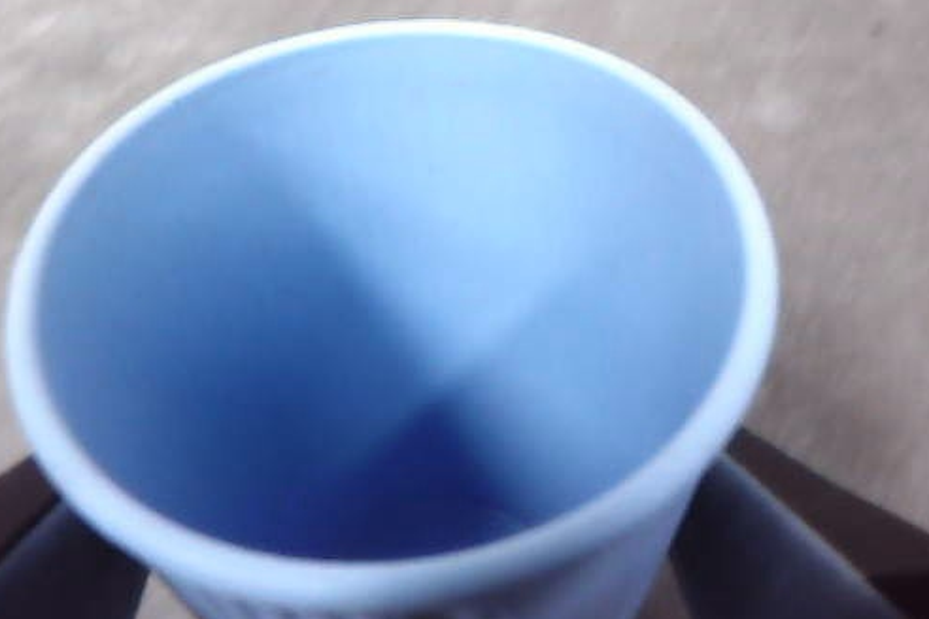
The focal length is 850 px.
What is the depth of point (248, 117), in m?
0.11
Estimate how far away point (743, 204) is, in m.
0.08
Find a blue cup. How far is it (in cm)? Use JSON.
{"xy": [391, 321], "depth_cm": 13.8}
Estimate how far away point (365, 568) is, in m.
0.06
